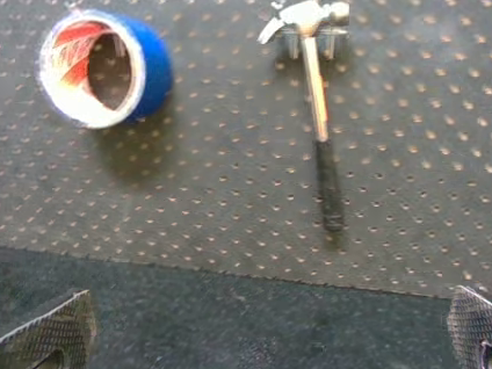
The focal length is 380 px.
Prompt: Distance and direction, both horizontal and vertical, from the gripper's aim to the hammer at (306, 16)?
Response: About 2.1 cm to the right and 4.5 cm up.

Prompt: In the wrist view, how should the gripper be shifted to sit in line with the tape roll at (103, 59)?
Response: Move 15.6 cm to the left and 0.7 cm up.

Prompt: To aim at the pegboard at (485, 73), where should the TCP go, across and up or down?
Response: The offset is 15.7 cm to the right and 0.7 cm up.

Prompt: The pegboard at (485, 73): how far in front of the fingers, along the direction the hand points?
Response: I'd say 22.0 cm.

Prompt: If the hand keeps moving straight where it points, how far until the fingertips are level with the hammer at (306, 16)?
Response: 23.7 cm in the pointing direction.

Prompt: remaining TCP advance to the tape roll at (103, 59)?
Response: 27.1 cm ahead.

